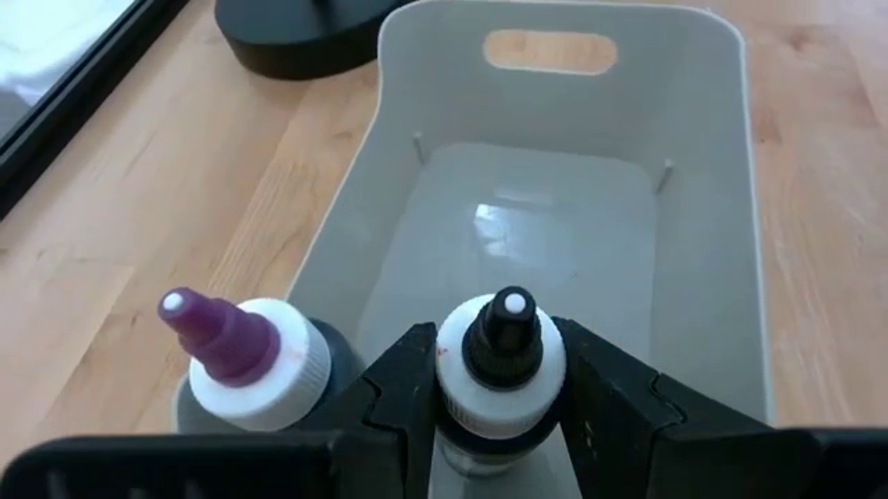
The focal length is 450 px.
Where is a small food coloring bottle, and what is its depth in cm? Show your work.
Location: (502, 358)
Edges: (439, 381), (562, 381)
Apparent span = 562 − 439 = 123 px
Actual span ≈ 2.4 cm
Distance from the camera = focal length × actual span / apparent span = 450 × 2.4 / 123 = 8.8 cm
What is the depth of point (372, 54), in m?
0.269
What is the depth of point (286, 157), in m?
0.236
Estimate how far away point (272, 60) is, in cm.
26.2
